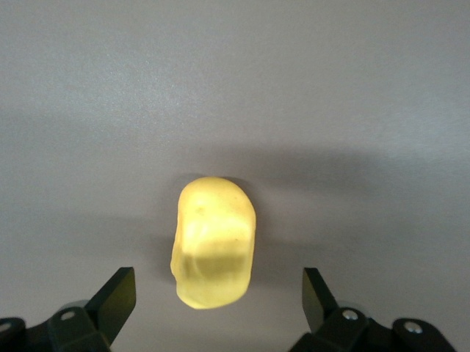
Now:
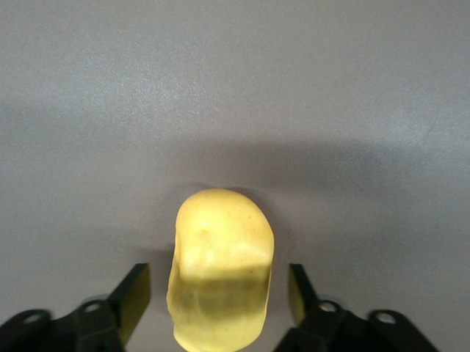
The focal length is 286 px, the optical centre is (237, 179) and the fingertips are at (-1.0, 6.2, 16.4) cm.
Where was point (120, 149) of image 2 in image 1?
[132, 146]
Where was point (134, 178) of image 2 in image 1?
[143, 170]
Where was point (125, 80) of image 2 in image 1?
[138, 90]
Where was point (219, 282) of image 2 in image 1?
[211, 248]
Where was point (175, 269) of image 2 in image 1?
[177, 239]
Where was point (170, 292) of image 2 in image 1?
[173, 257]
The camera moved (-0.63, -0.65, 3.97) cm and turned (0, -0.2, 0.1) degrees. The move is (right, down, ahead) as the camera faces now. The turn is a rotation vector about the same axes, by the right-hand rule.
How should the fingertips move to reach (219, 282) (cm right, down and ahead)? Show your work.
Match in image 1: (211, 248)
Lens distortion: small
Without the rotation = (211, 248) rotated by (0, 0.2, -0.1) degrees = (212, 248)
Disparity in y = 248 − 282 = -34 px
Pixels from centre = 248 − 179 = 69 px
Depth = (focal length × move down − pixels from centre × move ahead) / disparity = (286 × (-0.65) − 69 × 3.97) / (-34) = (-185.9 − 273.93) / (-34) = -459.83 / (-34) = 13.5 cm
Right of the camera = (x − centre x) × depth / focal length = (219 − 237) × 13.5 / 286 = -0.8 cm
Down from the camera = (y − centre y) × depth / focal length = (282 − 179) × 13.5 / 286 = 4.9 cm
From the fingertips = (right, down, depth) − fingertips = (-0.8, 4.9, 13.5) − (-1.0, 6.2, 16.4) = (0.2, -1.3, -2.9) cm
Between the fingers? maybe
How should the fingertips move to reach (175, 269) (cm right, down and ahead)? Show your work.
Match in image 1: (177, 239)
Lens distortion: small
Without the rotation = (177, 239) rotated by (0, 0.2, -0.1) degrees = (178, 239)
Disparity in y = 239 − 269 = -30 px
Pixels from centre = 239 − 179 = 60 px
Depth = (focal length × move down − pixels from centre × move ahead) / disparity = (286 × (-0.65) − 60 × 3.97) / (-30) = (-185.9 − 238.2) / (-30) = -424.1 / (-30) = 14.1 cm
Right of the camera = (x − centre x) × depth / focal length = (175 − 237) × 14.1 / 286 = -3.1 cm
Down from the camera = (y − centre y) × depth / focal length = (269 − 179) × 14.1 / 286 = 4.4 cm
From the fingertips = (right, down, depth) − fingertips = (-3.1, 4.4, 14.1) − (-1.0, 6.2, 16.4) = (-2.1, -1.8, -2.3) cm
Between the fingers? no
